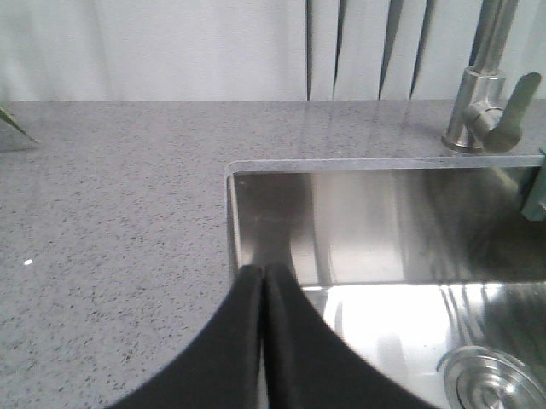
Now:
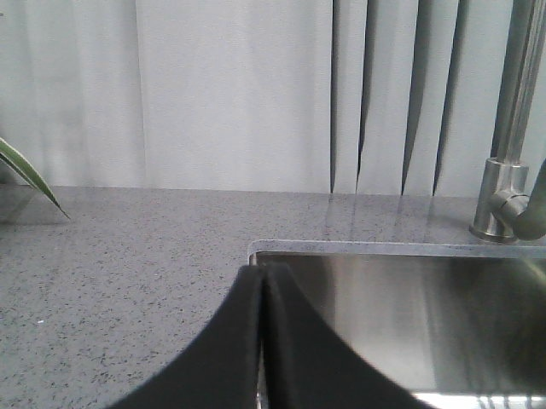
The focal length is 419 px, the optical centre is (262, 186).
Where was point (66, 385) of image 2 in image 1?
[62, 325]
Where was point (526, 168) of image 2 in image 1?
[503, 79]
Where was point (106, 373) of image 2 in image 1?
[98, 312]
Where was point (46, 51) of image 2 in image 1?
out of view
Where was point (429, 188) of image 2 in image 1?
[406, 92]
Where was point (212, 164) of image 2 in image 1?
[182, 74]
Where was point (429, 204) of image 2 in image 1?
[405, 111]
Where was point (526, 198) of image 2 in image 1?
[500, 112]
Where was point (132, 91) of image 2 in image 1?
out of view
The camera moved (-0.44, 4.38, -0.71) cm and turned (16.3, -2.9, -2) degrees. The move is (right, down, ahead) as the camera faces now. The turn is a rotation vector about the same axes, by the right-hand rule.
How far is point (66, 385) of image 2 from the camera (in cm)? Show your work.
In image 1: (62, 325)
Lens distortion: small
Corrected for the turn = (62, 325) rotated by (-16.3, 2.9, 2) degrees = (53, 462)
Disparity in y = 462 - 385 = 77 px
Pixels from centre = 462 - 186 = 276 px
Depth = (focal length · move down - pixels from centre · move ahead) / disparity = (419 · 4.38 - 276 · (-0.71)) / 77 = (1835.22 - (-195.96)) / 77 = 2031.18 / 77 = 26.4 cm
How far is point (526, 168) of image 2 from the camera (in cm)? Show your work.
In image 1: (503, 79)
Lens distortion: small
Corrected for the turn = (503, 79) rotated by (-16.3, 2.9, 2) degrees = (526, 208)
Disparity in y = 208 - 168 = 40 px
Pixels from centre = 208 - 186 = 22 px
Depth = (focal length · move down - pixels from centre · move ahead) / disparity = (419 · 4.38 - 22 · (-0.71)) / 40 = (1835.22 - (-15.62)) / 40 = 1850.84 / 40 = 46.3 cm
